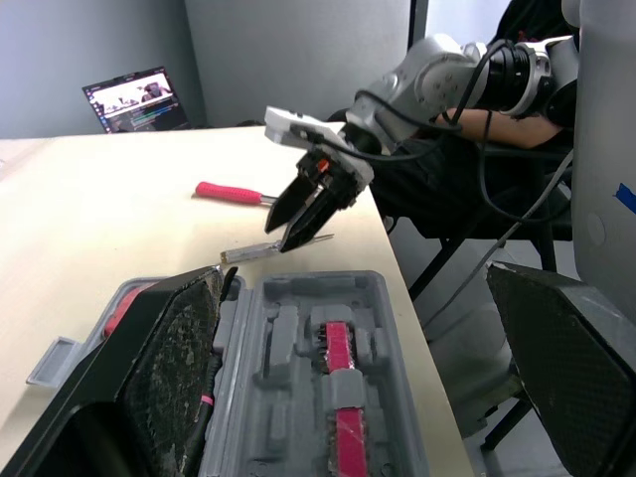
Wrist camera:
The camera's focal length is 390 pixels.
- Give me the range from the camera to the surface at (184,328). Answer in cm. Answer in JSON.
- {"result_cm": 7.6}
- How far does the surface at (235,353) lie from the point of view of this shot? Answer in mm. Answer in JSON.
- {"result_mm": 285}
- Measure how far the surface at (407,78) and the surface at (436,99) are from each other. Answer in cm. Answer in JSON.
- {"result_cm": 3.1}
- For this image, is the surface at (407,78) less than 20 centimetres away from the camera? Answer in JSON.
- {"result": false}
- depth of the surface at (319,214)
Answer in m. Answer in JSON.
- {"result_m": 0.361}
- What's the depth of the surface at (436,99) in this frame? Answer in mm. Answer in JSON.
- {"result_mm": 328}
